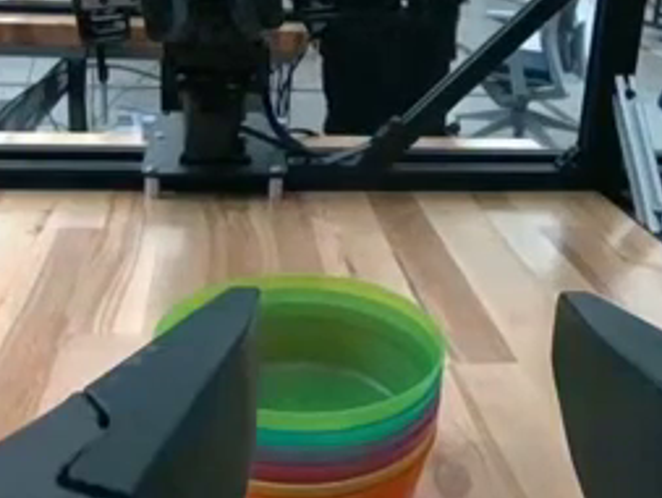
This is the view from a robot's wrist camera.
How much is the distance from pixel column 45, row 344 to the green bowl seen at column 338, row 352? Answer in a sentence.
Answer: Measured point to point, pixel column 45, row 344 and the green bowl seen at column 338, row 352 are 8.2 inches apart.
How much is the distance from pixel column 236, row 229 to pixel column 155, row 252? Answer in a sentence.
Answer: Measured point to point, pixel column 236, row 229 and pixel column 155, row 252 are 2.9 inches apart.
How much is the distance from pixel column 558, row 195 to pixel column 11, row 247? Answer in a sentence.
Answer: Measured point to point, pixel column 558, row 195 and pixel column 11, row 247 are 18.8 inches apart.
